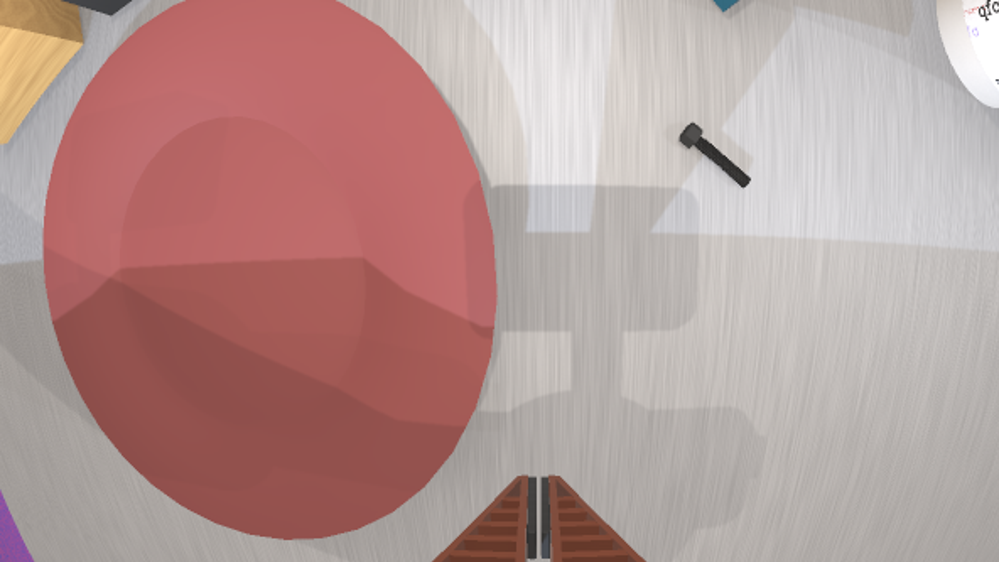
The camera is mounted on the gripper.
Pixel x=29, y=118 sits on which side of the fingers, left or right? Left.
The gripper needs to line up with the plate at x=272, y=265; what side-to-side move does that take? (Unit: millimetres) 82 mm to the left.
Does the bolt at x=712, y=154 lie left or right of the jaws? Right.
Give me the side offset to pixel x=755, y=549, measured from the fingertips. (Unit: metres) 0.085 m to the right.
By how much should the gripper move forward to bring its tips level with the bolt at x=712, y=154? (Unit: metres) 0.032 m.
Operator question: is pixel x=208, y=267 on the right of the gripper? No.
